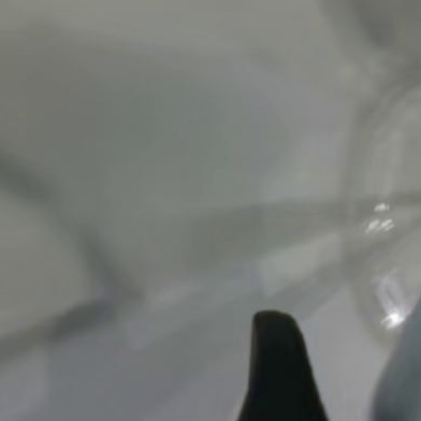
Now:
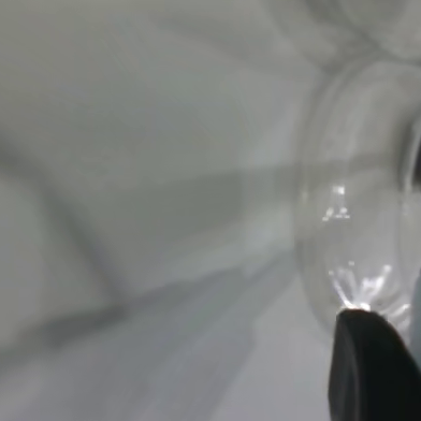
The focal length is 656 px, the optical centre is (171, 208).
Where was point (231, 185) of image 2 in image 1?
[292, 193]
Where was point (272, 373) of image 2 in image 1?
[326, 361]
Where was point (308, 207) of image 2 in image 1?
[359, 215]
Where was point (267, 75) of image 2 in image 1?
[323, 99]
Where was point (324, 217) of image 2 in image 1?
[373, 225]
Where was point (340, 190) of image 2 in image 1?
[388, 201]
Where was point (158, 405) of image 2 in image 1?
[230, 379]
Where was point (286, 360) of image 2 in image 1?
[339, 350]
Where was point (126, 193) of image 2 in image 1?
[205, 197]
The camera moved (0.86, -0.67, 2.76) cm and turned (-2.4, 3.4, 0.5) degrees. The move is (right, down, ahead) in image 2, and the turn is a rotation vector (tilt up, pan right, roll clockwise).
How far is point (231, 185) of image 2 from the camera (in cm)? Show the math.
Same point in image 1: (292, 193)
Lens distortion: small
Corrected for the turn = (292, 193) rotated by (2.4, -3.4, -0.5) degrees = (252, 165)
Shift in x = 252 − 231 = 21 px
Pixels from centre = 252 − 171 = 81 px
Depth = (focal length × move right − pixels from centre × move ahead) / shift = (656 × 0.86 − 81 × 2.76) / 21 = (564.16 − 223.56) / 21 = 340.6 / 21 = 16.2 cm
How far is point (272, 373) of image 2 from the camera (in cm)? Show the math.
Same point in image 1: (326, 361)
Lens distortion: small
Corrected for the turn = (326, 361) rotated by (2.4, -3.4, -0.5) degrees = (285, 329)
Shift in y = 329 − 373 = -44 px
Pixels from centre = 329 − 208 = 121 px
Depth = (focal length × move down − pixels from centre × move ahead) / shift = (656 × (-0.67) − 121 × 2.76) / (-44) = (-439.52 − 333.96) / (-44) = -773.48 / (-44) = 17.6 cm
